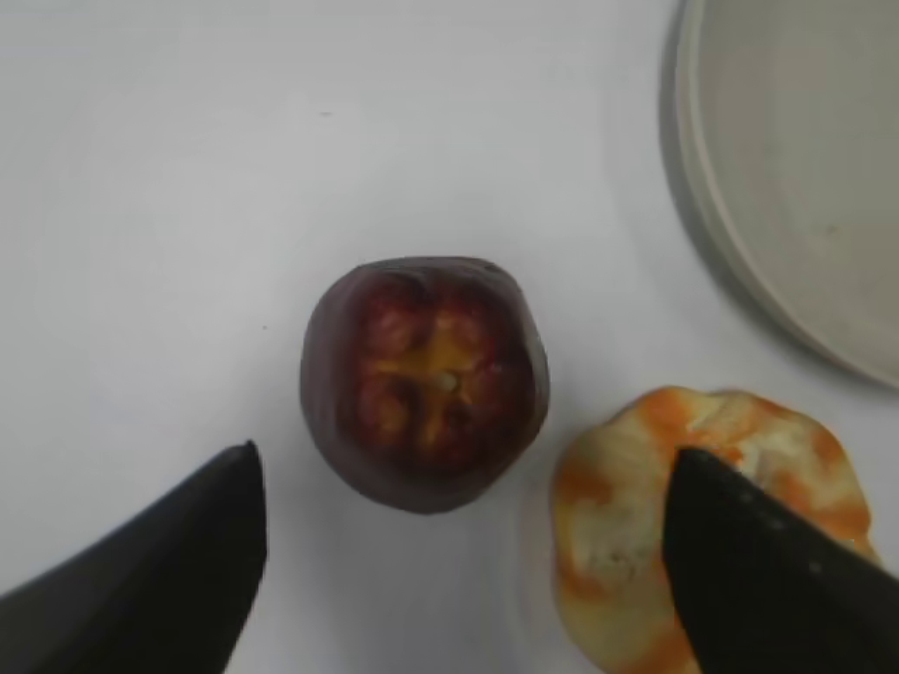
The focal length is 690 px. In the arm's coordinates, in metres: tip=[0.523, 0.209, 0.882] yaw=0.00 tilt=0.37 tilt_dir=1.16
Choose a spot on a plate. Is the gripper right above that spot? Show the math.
Plate: pixel (788, 83)
Where the gripper would land: (432, 455)
Offset right in the picture: about 0.150 m
Offset up in the picture: about 0.122 m
Picture right, in the arm's axes = (cos(yaw), sin(yaw)) = (cos(0.00), sin(0.00)) = (1.000, 0.000)
Picture up, in the arm's axes = (-sin(yaw), cos(yaw)) = (0.000, 1.000)
Move = offset right * picture right + offset up * picture up = 0.150 * (1.000, 0.000) + 0.122 * (0.000, 1.000) = (0.150, 0.122) m
Target = tip + move = (0.523, 0.209) + (0.150, 0.122) = (0.673, 0.331) m
Distance to move = sqrt(0.150^2 + 0.122^2) = 0.193 m
Lined up (within 0.02 m)? 0.193 >= 0.02, so no
